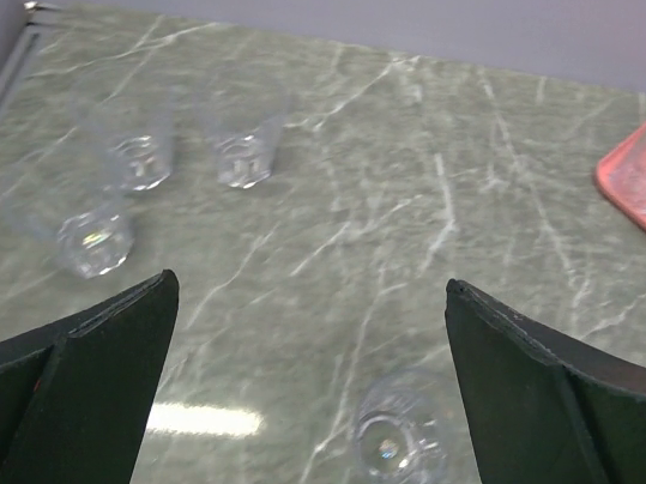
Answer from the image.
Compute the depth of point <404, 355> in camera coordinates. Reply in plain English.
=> Maybe 41.4 cm.
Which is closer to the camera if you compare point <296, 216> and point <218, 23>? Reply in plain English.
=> Closer: point <296, 216>
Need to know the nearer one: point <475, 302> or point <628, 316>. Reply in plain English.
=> It looks like point <475, 302> is nearer.
